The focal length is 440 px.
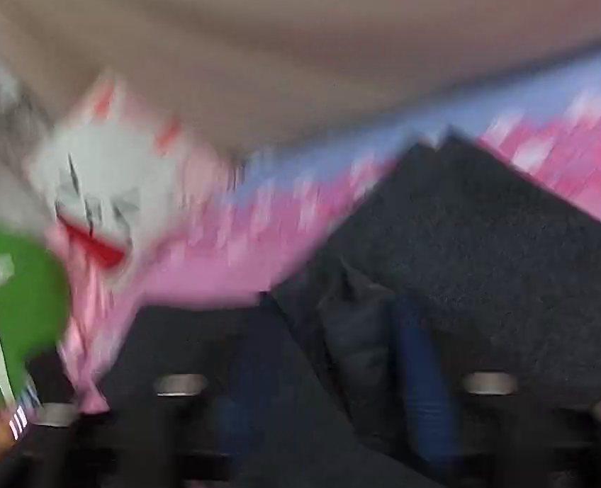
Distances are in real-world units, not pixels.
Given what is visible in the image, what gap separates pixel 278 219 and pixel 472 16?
0.36 metres

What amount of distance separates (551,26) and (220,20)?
14.35 inches

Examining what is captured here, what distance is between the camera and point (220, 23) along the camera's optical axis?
0.47 meters

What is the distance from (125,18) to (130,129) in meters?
0.26

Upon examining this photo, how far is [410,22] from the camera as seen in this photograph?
1.176 feet

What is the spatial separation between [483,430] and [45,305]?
0.85 metres

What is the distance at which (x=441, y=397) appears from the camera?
77mm

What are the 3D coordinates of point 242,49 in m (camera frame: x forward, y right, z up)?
(0.507, -0.077, 0.241)

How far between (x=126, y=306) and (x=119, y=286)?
0.290ft

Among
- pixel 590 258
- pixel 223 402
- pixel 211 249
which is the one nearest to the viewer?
pixel 223 402

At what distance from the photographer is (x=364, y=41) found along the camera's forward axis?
0.41 metres

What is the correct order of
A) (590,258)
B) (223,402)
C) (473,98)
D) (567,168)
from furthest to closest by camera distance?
(473,98), (567,168), (590,258), (223,402)

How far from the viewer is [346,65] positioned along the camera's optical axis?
0.47 metres

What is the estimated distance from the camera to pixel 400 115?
551 mm

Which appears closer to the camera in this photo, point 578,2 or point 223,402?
point 223,402

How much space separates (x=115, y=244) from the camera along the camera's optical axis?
800 mm

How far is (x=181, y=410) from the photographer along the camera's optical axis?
0.08m

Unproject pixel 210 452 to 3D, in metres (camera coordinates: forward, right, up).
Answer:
(0.072, -0.017, -0.038)

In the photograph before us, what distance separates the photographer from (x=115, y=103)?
0.74m

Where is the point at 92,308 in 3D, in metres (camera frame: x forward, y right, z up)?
(0.809, -0.419, -0.138)

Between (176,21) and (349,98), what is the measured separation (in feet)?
0.82

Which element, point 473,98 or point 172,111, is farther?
point 172,111

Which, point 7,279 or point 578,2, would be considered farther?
point 7,279
